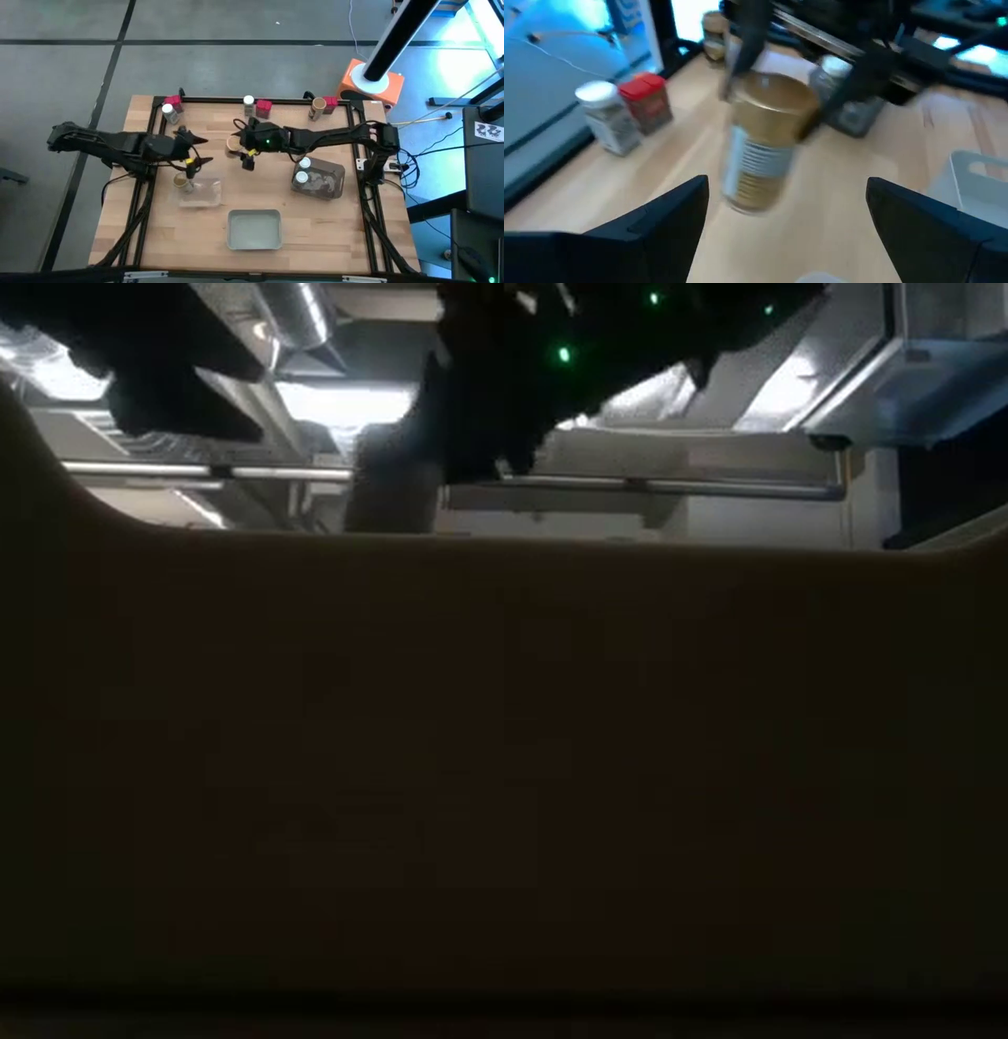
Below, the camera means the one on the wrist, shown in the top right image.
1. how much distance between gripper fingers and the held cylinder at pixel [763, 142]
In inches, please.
2.4in
